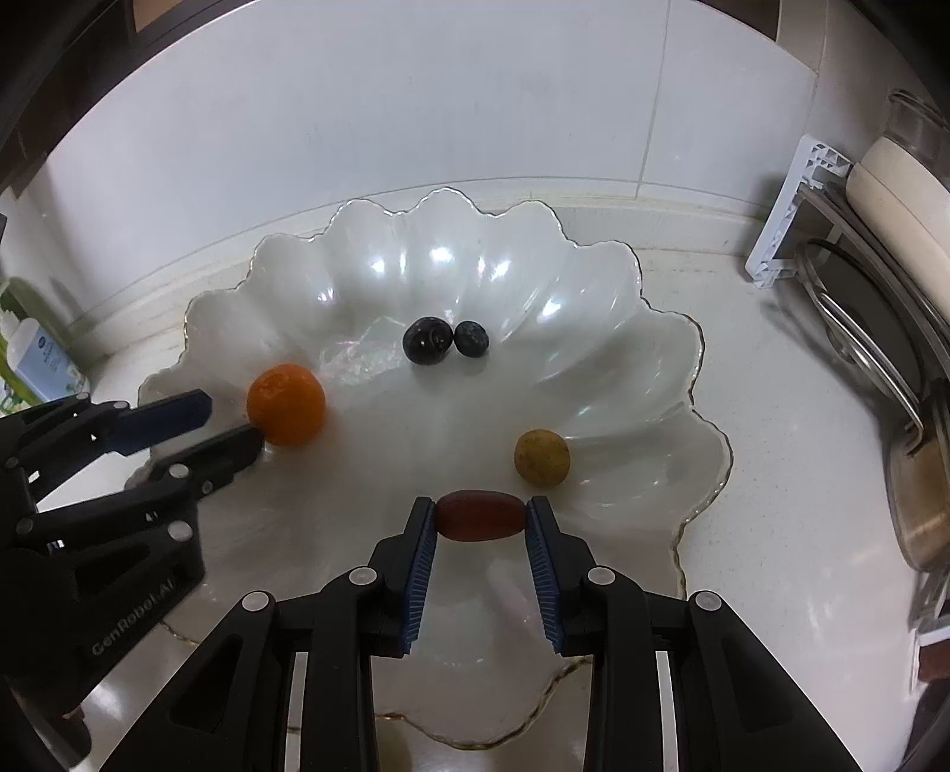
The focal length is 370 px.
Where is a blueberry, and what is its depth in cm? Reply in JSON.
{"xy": [427, 341], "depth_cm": 19.3}
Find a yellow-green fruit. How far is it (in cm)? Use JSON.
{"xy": [542, 456], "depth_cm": 15.9}
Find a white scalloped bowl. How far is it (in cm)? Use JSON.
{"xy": [582, 360], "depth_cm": 18.7}
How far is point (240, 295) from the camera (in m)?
0.184
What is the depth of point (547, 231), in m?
0.194
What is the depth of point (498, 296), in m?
0.214
